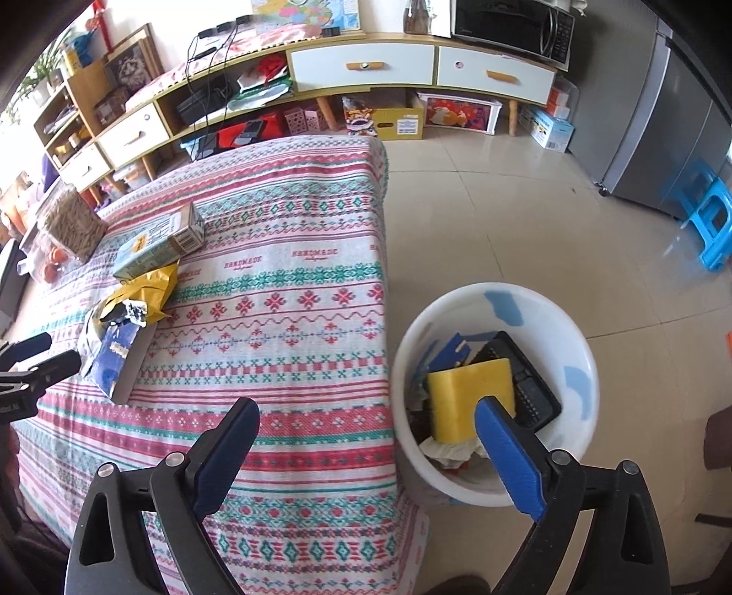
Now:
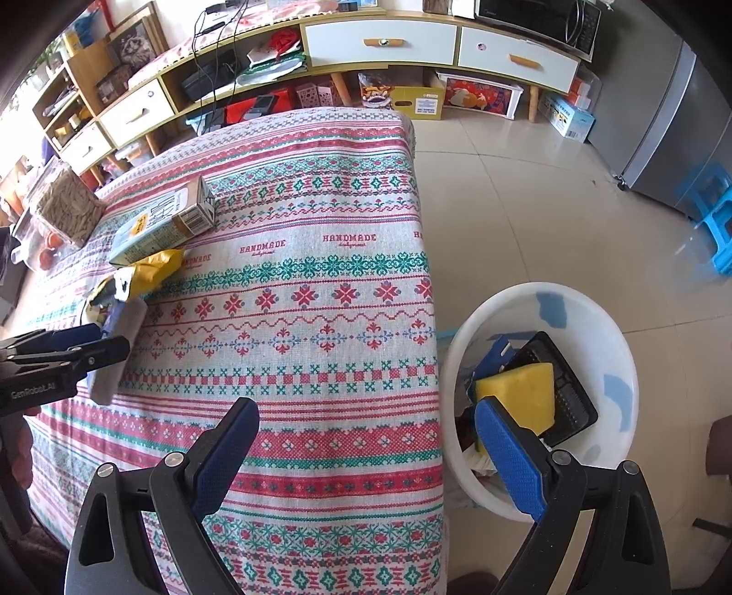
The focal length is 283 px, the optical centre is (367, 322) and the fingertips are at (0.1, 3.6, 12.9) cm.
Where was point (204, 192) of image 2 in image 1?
[195, 216]
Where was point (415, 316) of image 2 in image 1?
[367, 316]
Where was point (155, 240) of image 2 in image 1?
[153, 256]
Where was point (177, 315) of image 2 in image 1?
[171, 320]
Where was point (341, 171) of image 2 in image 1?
[311, 195]
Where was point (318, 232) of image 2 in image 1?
[288, 248]
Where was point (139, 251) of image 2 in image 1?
[140, 266]
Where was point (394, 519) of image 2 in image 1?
[348, 493]
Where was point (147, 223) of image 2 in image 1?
[146, 242]
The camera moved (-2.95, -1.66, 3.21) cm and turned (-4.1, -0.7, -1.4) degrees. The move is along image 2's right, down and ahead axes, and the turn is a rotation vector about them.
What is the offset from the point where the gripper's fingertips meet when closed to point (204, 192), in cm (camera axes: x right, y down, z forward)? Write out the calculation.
Same point in image 1: (195, 216)
Lens distortion: too large to triangulate
Depth by eye ~ 20.6 cm
Right of the camera ~ -14.9 cm
Down from the camera ~ -11.8 cm
Offset = (right, down, depth) - fingertips = (-14.9, -11.8, 20.6) - (0.1, 3.6, 12.9) = (-15.0, -15.4, 7.7) cm
Would the fingertips close on that exact spot? no
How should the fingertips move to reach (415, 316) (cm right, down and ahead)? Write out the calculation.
Same point in image 1: (367, 316)
Lens distortion: small
Without the rotation = (367, 316) rotated by (4.1, 0.7, 1.4) degrees = (371, 296)
Parallax in x = 371 - 415 = -44 px
Pixels from centre = 371 - 367 = 4 px
Depth = (focal length * move right - pixels from centre * move ahead) / parallax = (283 * (-2.95) - 4 * 3.21) / (-44) = (-834.85 - 12.84) / (-44) = -847.69 / (-44) = 19.3 cm
Right of the camera = (x - centre x) * depth / focal length = (415 - 367) * 19.3 / 283 = 3.3 cm
Down from the camera = (y - centre y) * depth / focal length = (316 - 322) * 19.3 / 283 = -0.4 cm
Offset = (right, down, depth) - fingertips = (3.3, -0.4, 19.3) - (0.1, 3.6, 12.9) = (3.2, -4.0, 6.4) cm
Would the fingertips close on that exact spot? no
